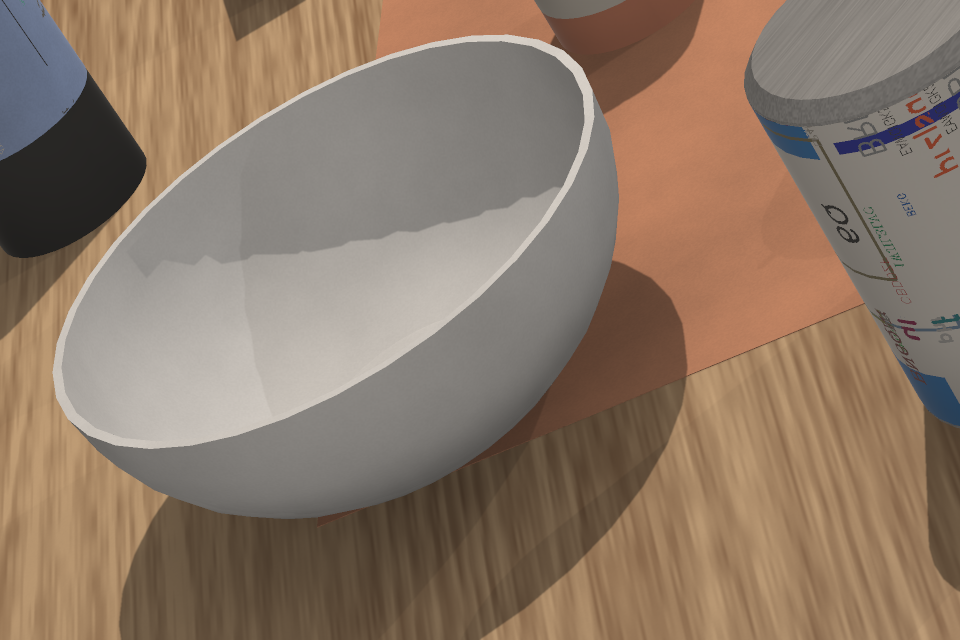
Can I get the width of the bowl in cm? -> 16.6 centimeters
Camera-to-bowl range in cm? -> 115.5 centimeters
